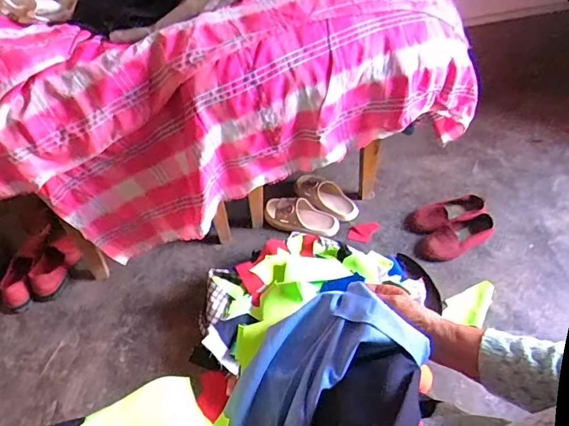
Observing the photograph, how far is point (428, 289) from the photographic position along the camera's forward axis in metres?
1.113

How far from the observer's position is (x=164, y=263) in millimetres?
1230

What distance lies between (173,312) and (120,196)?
331 millimetres

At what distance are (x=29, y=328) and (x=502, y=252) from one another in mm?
1243

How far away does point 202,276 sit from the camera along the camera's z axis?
3.907 ft

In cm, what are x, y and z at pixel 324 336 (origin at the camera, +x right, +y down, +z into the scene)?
(5.0, 15.6, 56.4)

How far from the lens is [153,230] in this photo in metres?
1.113

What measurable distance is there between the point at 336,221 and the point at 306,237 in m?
0.142

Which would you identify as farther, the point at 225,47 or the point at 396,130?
the point at 396,130

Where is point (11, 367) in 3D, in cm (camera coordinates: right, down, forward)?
(-64.4, 36.5, 105.6)

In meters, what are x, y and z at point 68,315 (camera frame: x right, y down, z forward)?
(-0.549, 0.262, 1.142)

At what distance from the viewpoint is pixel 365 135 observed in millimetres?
997

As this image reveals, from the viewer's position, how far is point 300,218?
1277 mm

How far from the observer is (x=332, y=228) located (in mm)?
1281

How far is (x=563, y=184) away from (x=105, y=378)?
1.402 m

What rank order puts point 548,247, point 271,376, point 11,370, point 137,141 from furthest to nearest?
point 548,247, point 11,370, point 137,141, point 271,376

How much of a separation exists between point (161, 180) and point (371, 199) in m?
0.660

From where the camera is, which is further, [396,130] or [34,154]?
[396,130]

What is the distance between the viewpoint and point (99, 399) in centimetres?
100.3

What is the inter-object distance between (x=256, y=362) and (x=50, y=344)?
760 mm

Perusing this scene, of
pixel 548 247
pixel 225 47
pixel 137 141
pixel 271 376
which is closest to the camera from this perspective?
pixel 271 376

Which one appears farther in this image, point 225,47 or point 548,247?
point 548,247

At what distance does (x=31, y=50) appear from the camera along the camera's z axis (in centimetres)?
82.5
